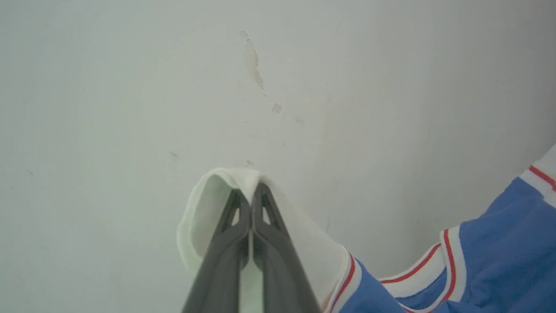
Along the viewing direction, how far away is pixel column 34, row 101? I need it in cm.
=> 31.7
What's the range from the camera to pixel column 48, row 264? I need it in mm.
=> 363
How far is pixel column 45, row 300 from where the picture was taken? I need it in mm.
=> 371
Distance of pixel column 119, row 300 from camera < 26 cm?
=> no
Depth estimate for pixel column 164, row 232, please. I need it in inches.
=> 16.0
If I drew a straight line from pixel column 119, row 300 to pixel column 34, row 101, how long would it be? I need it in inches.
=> 12.9
